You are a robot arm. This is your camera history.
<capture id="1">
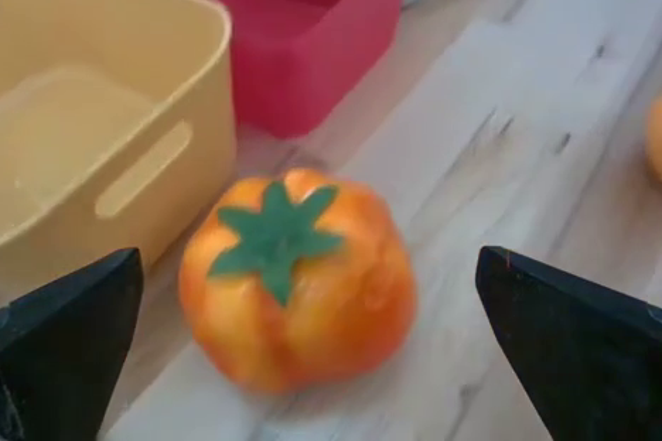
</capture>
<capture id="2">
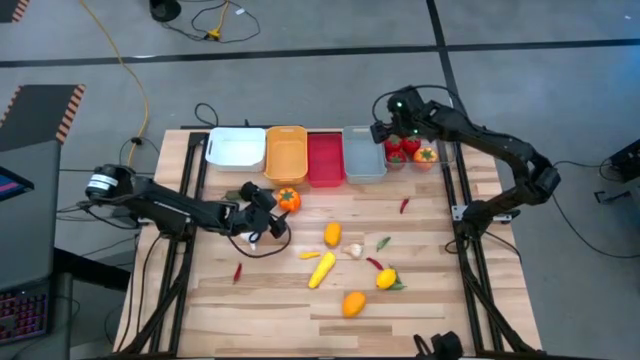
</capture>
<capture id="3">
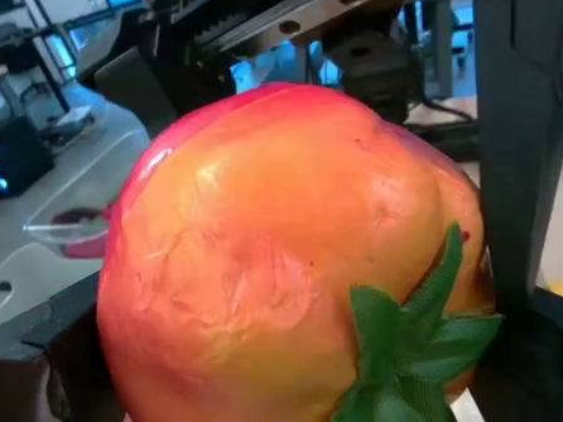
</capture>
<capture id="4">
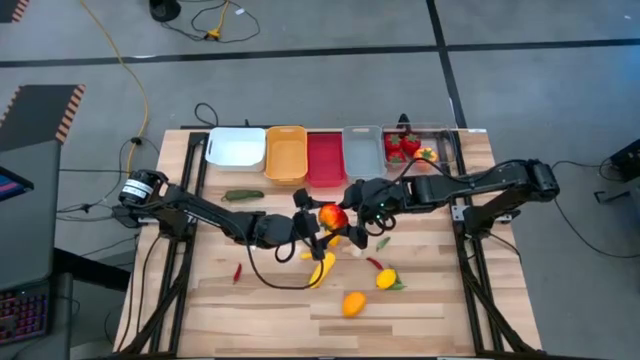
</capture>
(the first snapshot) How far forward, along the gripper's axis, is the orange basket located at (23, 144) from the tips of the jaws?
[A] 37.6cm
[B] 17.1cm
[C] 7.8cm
[B] 17.1cm
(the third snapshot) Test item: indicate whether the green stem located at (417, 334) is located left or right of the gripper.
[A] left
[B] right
[B] right
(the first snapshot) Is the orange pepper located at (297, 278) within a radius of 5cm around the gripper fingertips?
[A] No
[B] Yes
[B] Yes
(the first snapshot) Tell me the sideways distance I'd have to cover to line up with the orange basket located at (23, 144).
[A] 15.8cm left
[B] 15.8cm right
[A] 15.8cm left
